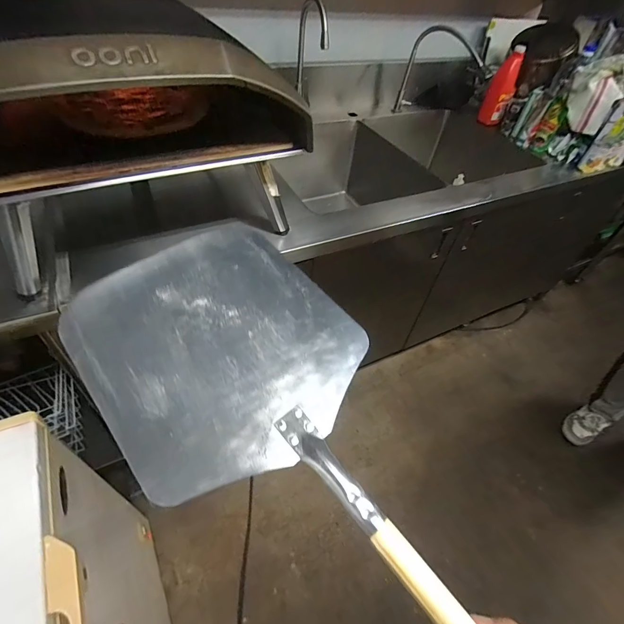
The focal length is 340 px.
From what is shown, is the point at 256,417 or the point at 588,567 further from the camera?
the point at 588,567

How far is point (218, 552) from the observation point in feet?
3.690

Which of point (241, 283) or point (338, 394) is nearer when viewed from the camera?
point (338, 394)

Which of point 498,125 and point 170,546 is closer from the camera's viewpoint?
point 170,546

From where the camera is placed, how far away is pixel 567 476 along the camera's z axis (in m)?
1.343

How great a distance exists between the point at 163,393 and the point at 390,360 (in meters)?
1.341

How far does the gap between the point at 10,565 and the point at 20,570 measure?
1.6cm

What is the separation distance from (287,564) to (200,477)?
995 millimetres

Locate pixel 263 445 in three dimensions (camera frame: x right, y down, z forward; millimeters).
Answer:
(-52, 143, 368)

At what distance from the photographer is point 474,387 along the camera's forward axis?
169.4 centimetres

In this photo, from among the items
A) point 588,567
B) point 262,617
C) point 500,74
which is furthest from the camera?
point 500,74

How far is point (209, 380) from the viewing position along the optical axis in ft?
1.332

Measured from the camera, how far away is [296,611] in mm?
1033

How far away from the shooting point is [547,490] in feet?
4.273

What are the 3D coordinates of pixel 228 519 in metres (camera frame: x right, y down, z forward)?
(-0.287, 0.714, 1.180)

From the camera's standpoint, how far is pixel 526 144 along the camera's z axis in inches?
49.87

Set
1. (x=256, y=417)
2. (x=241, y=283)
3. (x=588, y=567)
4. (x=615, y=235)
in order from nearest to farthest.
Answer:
(x=256, y=417)
(x=241, y=283)
(x=588, y=567)
(x=615, y=235)

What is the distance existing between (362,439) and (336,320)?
1053 mm

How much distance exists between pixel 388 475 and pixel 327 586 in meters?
0.410

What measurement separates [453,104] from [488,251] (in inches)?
28.87

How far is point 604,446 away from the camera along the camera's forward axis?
1.404 metres

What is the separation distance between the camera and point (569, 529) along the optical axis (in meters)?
1.215

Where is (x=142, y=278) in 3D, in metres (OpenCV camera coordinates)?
(-0.236, -0.047, 0.479)
